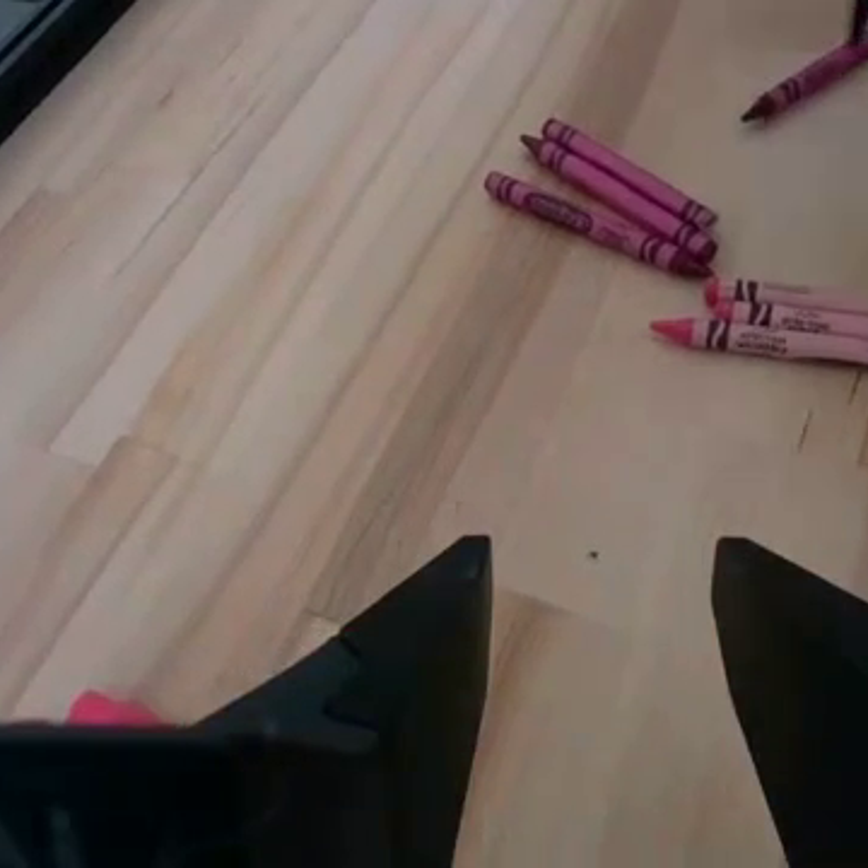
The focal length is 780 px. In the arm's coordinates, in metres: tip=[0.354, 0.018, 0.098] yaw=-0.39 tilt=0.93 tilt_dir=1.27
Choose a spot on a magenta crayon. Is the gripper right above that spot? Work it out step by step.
Magenta crayon: at (594, 225)
Going straight down, the gripper lands at: (627, 738)
Gap right in the picture ≈ -0.001 m
Gap up in the picture ≈ 0.166 m
Picture right, in the arm's axes = (cos(yaw), sin(yaw)) = (cos(-0.39), sin(-0.39)) = (0.925, -0.380)
Picture up, in the arm's axes = (-sin(yaw), cos(yaw)) = (0.380, 0.925)
Move = gap right × picture right + gap up × picture up = -0.001 × (0.925, -0.380) + 0.166 × (0.380, 0.925) = (0.062, 0.154) m
Goal = tip + move = (0.354, 0.018) + (0.062, 0.154) = (0.416, 0.172) m
Distance to move = √(0.062² + 0.154²) = 0.166 m
Lined up (within 0.02 m)? 0.166 ≥ 0.02, so no
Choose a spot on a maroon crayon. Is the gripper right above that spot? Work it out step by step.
Maroon crayon: at (562, 160)
Going straight down, the gripper lands at: (627, 738)
Gap right in the picture ≈ -0.011 m
Gap up in the picture ≈ 0.199 m
Picture right, in the arm's axes = (cos(yaw), sin(yaw)) = (cos(-0.39), sin(-0.39)) = (0.925, -0.380)
Picture up, in the arm's axes = (-sin(yaw), cos(yaw)) = (0.380, 0.925)
Move = gap right × picture right + gap up × picture up = -0.011 × (0.925, -0.380) + 0.199 × (0.380, 0.925) = (0.065, 0.188) m
Goal = tip + move = (0.354, 0.018) + (0.065, 0.188) = (0.419, 0.206) m
Distance to move = √(0.065² + 0.188²) = 0.199 m
Lined up (within 0.02 m)? 0.199 ≥ 0.02, so no
